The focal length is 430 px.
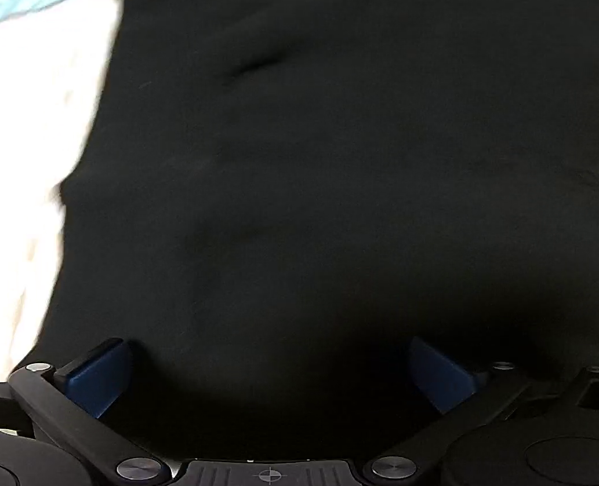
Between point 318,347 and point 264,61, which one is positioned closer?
point 318,347

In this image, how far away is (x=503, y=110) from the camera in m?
0.18

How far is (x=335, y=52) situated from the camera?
197mm

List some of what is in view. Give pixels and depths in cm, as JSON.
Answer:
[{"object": "pants", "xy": [337, 164], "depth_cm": 16.9}]

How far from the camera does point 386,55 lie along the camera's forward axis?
19.4 cm

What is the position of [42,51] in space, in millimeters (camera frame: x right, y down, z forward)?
(-161, -122, 220)

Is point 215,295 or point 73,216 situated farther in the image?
point 73,216

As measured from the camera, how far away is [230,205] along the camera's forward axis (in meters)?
0.17

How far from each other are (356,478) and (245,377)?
0.268 ft

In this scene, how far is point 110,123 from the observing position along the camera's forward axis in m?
0.19

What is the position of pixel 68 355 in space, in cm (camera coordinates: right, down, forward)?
(-8.7, 4.4, 14.4)

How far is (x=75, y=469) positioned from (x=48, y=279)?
0.421 ft

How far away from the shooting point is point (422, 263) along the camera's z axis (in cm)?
15.0

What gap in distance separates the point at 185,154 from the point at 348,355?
10.7 centimetres

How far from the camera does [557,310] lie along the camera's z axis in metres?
0.14

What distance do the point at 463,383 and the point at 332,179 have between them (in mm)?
93

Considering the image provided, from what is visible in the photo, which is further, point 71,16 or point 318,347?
point 71,16

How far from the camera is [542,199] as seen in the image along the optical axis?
158mm
